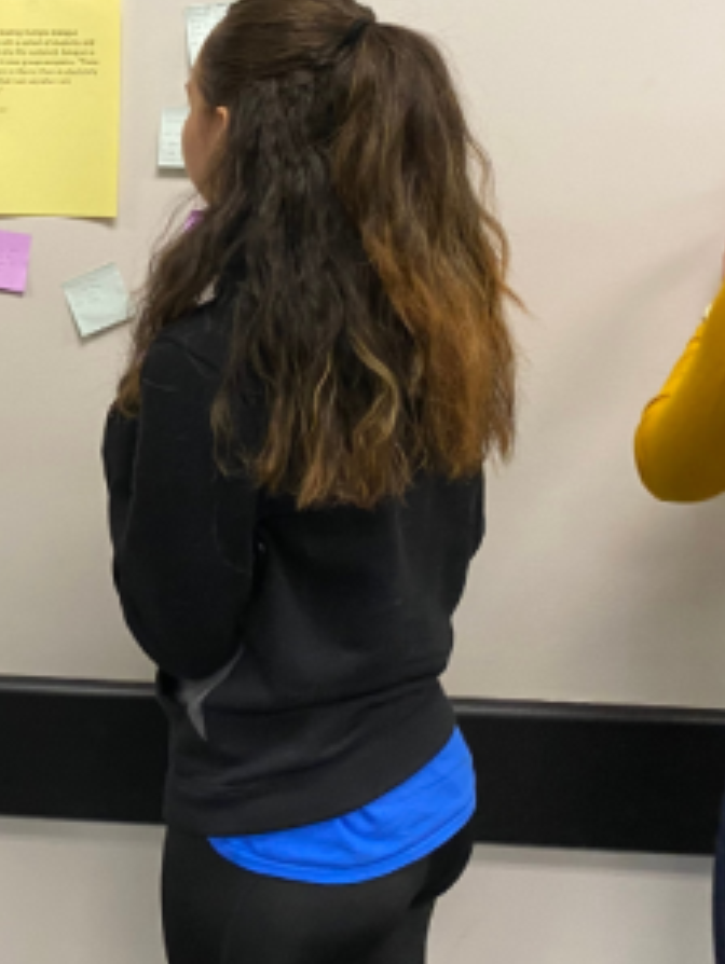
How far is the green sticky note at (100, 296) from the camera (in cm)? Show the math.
Edges: (70, 315), (128, 289)
True size ~ 8.1 cm
Size in the image = sqrt((128 - 70)**2 + (315 - 289)**2) = 64 px
Focal length ~ 1080 px
Depth = focal length * true size / size in the image = 1080 * 8.1 / 64 = 136.7 cm
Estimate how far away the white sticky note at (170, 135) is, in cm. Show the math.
Edges: (173, 108), (169, 170)
True size ~ 7.6 cm
Size in the image = sqrt((173 - 169)**2 + (170 - 108)**2) = 62 px
Depth = focal length * true size / size in the image = 1080 * 7.6 / 62 = 132.4 cm
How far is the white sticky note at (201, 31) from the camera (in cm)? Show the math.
Edges: (229, 2), (189, 65)
True size ~ 9.0 cm
Size in the image = sqrt((229 - 189)**2 + (65 - 2)**2) = 75 px
Depth = focal length * true size / size in the image = 1080 * 9.0 / 75 = 129.6 cm
